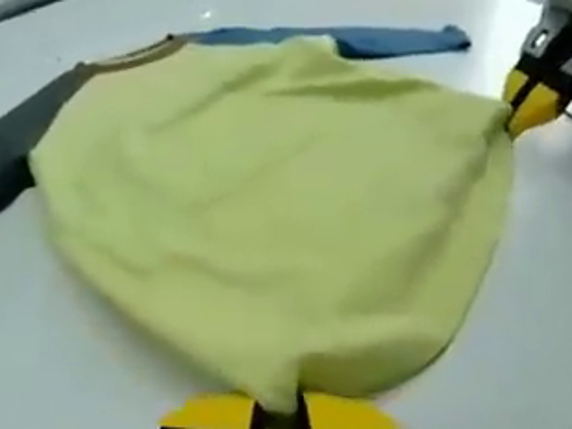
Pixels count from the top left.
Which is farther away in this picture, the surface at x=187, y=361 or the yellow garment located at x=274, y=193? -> the yellow garment located at x=274, y=193
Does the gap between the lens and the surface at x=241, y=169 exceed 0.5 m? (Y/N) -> N
